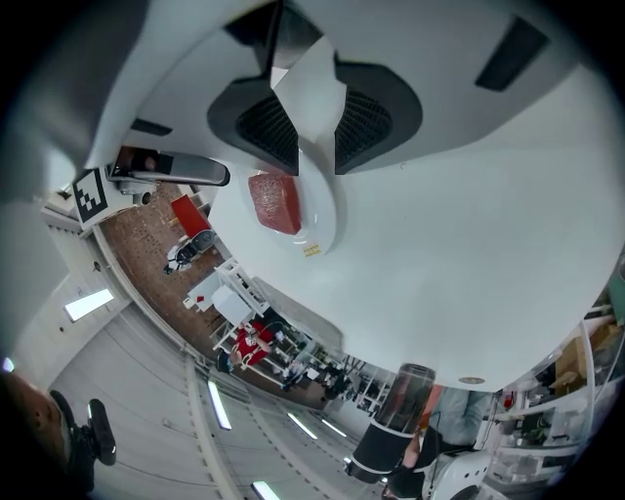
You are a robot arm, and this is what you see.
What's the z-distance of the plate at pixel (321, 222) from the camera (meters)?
Around 0.142 m
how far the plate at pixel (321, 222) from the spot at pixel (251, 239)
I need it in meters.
Around 0.226 m
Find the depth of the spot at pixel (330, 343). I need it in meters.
Around 0.433 m
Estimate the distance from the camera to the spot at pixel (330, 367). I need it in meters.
Around 3.142 m
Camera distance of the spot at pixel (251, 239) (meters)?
Around 0.314 m
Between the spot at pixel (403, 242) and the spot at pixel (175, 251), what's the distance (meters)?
Around 3.863 m
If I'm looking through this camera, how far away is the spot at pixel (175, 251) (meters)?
Around 2.494 m
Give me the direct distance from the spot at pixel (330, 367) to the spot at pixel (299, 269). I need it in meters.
Around 4.190 m
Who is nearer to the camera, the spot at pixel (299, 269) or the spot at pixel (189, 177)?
The spot at pixel (189, 177)
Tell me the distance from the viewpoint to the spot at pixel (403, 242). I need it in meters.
Around 0.113 m
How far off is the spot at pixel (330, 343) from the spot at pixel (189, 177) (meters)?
Around 0.529 m
